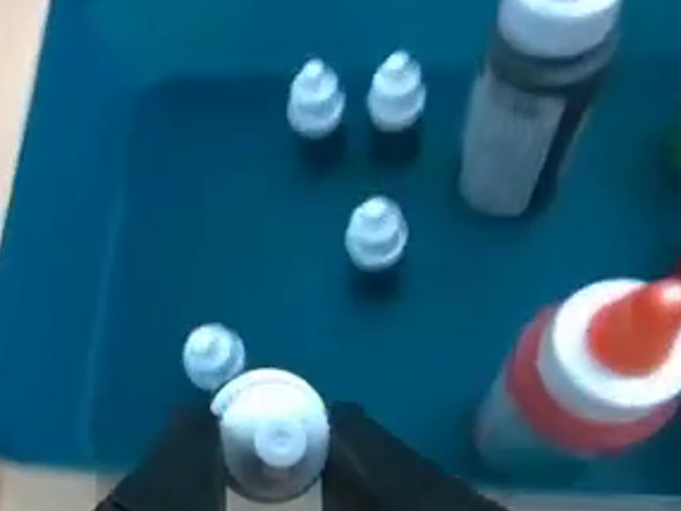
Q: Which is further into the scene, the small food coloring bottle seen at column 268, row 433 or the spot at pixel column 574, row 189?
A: spot at pixel column 574, row 189
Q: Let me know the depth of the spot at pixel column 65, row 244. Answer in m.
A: 0.248
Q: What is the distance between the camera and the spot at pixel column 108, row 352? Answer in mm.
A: 267
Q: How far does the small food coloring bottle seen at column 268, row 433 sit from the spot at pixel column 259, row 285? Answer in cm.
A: 18.4
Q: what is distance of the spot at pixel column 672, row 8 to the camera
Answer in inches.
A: 11.2
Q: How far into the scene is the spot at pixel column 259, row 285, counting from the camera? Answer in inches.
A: 10.9
